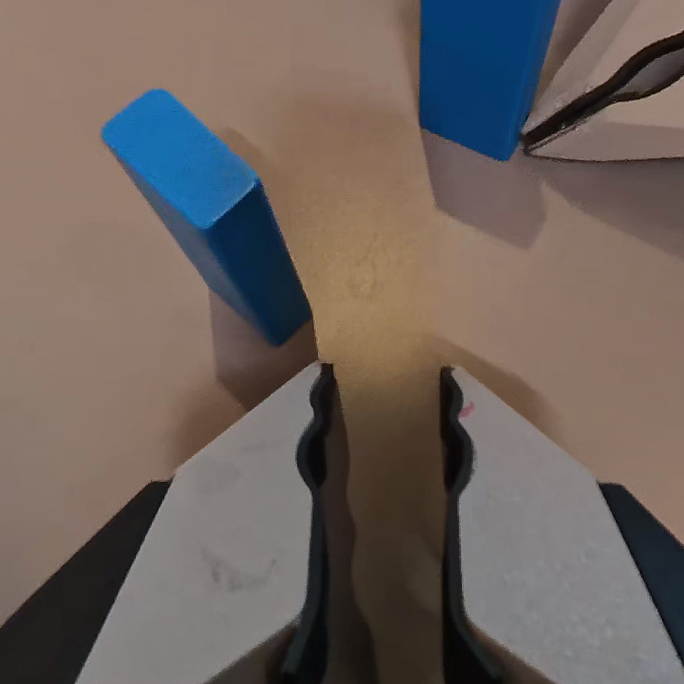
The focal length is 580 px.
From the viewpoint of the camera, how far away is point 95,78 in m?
0.199

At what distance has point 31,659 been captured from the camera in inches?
2.59

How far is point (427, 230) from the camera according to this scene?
6.71 inches

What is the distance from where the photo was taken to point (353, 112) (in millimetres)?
186

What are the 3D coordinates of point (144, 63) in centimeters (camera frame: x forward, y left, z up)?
(19.9, 6.0, 8.4)

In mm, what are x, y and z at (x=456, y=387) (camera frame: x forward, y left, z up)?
(119, -24, -10)

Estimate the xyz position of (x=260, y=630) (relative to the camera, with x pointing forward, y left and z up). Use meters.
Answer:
(0.067, 0.010, -0.035)

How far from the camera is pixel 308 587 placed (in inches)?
2.86

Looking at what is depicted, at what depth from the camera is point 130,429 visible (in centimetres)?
15.9

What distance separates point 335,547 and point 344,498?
0.013 m

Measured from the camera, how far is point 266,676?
0.211ft

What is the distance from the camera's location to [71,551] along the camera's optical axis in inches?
5.85

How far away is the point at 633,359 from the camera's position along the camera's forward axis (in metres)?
0.151
